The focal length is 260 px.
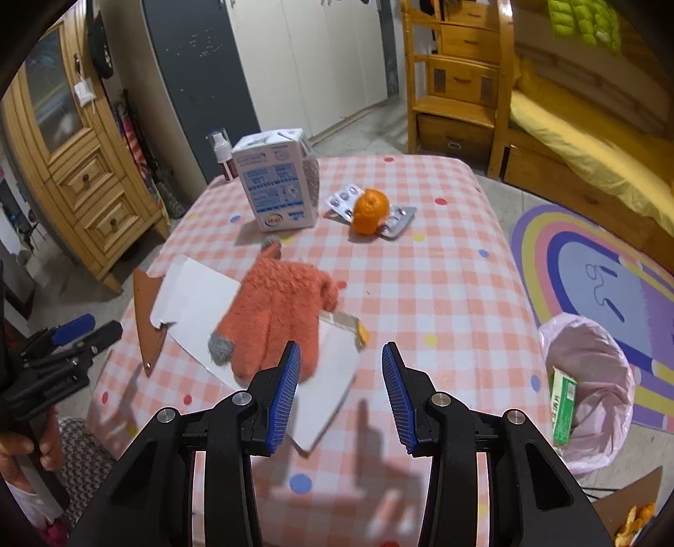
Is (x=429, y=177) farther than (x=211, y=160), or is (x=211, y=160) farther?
(x=211, y=160)

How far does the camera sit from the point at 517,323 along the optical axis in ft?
0.596

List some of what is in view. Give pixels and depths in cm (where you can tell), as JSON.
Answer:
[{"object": "orange knit glove", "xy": [278, 312], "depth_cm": 17.5}, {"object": "rainbow rug", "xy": [597, 269]}, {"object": "pink checked table", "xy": [421, 295], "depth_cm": 20.9}, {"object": "orange peel", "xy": [370, 211], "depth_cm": 23.5}, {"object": "white-and-blue carton", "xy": [276, 185], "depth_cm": 24.4}, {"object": "pink trash bag", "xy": [589, 379]}]

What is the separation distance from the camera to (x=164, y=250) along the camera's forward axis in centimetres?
31.3

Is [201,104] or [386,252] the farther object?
[201,104]

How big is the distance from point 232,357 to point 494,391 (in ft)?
0.627

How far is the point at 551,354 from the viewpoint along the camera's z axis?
1.153ft

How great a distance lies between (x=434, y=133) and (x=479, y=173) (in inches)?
12.66

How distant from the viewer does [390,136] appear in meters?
1.448

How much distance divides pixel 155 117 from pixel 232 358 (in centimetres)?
125.3

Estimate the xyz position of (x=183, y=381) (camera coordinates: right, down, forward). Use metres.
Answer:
(-0.137, 0.084, 0.186)

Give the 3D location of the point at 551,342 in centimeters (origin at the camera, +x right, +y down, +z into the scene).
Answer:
(33.1, 8.9, 30.2)

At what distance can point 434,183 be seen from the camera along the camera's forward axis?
309 mm

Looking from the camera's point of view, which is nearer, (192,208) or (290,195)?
(290,195)

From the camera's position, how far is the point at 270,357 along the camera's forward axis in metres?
0.165

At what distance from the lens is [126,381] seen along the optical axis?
0.622ft

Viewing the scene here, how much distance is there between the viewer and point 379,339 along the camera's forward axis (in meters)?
0.190

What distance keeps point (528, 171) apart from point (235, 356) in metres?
1.318
